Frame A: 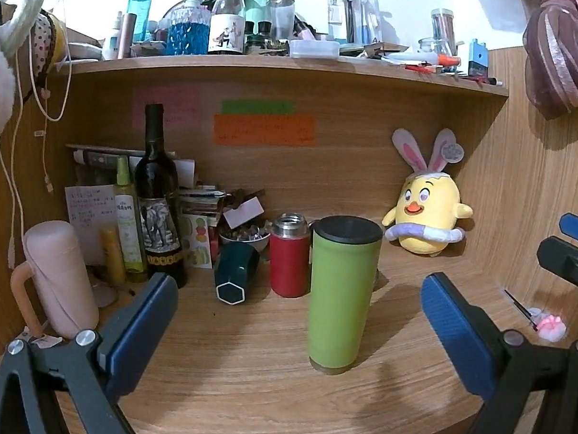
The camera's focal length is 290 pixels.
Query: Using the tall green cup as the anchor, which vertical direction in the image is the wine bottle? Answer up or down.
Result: up
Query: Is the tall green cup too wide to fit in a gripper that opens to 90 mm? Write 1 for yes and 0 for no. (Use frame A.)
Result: 0
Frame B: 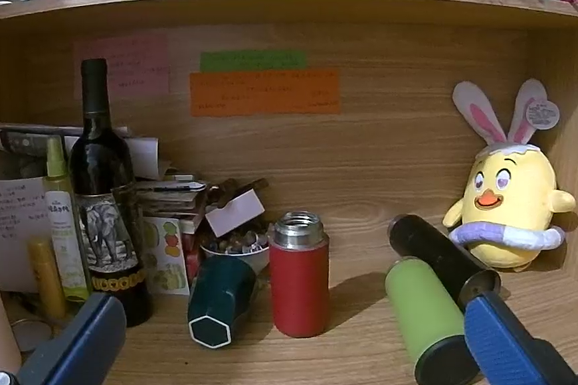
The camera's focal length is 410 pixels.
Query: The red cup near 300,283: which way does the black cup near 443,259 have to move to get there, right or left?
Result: left
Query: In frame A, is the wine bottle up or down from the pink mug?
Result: up
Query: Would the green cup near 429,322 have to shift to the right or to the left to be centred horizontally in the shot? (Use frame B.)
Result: left
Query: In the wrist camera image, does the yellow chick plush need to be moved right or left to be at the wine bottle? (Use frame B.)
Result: left
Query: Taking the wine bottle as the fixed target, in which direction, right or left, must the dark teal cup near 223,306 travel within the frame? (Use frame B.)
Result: left
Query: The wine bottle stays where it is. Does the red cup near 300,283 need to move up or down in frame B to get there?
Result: up
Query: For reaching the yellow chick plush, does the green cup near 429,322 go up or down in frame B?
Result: up
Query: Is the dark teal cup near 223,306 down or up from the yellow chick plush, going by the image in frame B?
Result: down
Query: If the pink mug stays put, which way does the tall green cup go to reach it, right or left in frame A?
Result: left
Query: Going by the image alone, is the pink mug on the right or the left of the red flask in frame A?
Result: left
